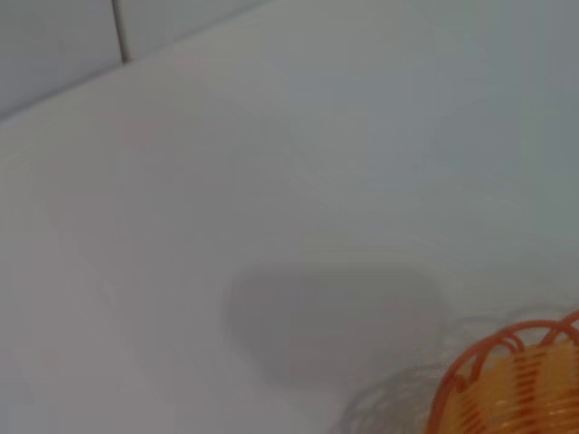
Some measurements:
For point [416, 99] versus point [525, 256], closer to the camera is point [525, 256].
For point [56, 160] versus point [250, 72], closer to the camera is point [56, 160].
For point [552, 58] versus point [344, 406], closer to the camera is point [344, 406].
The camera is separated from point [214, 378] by 9 in.
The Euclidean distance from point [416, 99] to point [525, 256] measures 5 in.
